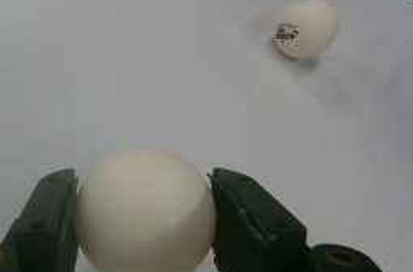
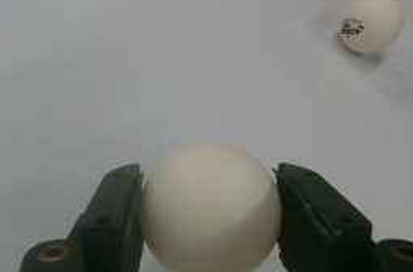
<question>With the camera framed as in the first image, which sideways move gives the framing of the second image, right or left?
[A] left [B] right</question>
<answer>A</answer>
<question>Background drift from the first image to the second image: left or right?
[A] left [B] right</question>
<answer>B</answer>
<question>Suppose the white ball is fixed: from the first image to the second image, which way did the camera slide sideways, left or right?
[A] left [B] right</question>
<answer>A</answer>
